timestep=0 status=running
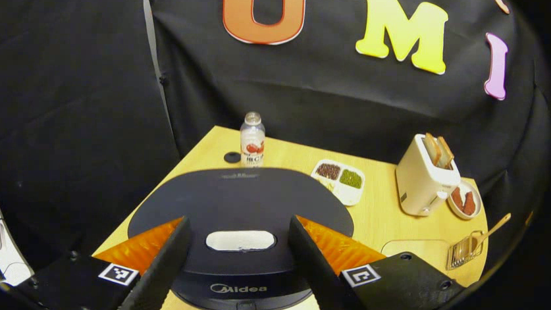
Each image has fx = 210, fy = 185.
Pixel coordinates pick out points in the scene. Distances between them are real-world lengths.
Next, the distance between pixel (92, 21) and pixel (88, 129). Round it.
44 cm
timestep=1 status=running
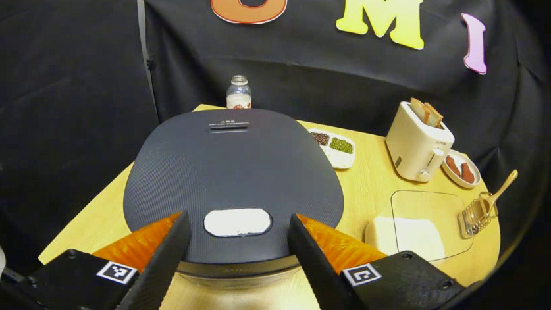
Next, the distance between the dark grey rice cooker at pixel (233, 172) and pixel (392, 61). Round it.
70 cm
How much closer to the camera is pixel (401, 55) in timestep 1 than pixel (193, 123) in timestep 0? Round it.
31 cm
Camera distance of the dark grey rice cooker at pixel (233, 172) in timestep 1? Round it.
20 cm
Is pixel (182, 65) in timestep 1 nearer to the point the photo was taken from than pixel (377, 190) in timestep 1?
no
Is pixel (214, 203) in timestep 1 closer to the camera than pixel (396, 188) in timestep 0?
yes
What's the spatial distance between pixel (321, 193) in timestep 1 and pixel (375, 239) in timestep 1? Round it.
20 cm
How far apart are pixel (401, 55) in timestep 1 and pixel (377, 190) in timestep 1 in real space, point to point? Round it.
52 cm
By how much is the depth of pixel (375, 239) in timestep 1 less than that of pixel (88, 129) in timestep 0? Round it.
22 cm
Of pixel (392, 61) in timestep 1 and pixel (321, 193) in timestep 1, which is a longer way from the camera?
pixel (392, 61) in timestep 1
